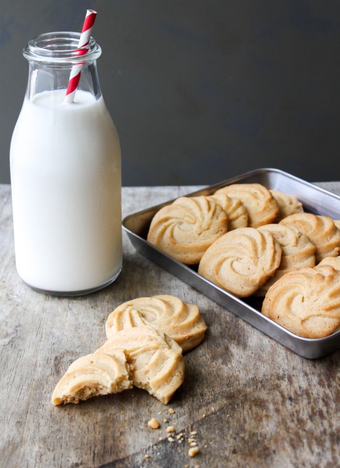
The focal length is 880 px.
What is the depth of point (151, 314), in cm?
49.5
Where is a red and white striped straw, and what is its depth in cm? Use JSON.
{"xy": [78, 66], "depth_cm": 47.9}
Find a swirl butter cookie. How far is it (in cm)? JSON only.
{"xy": [160, 318], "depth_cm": 48.9}
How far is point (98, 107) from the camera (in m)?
0.497
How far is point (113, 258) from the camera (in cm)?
53.7
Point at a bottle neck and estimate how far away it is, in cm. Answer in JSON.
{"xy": [61, 63], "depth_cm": 47.7}
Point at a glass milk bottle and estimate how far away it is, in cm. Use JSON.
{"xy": [64, 174], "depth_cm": 49.3}
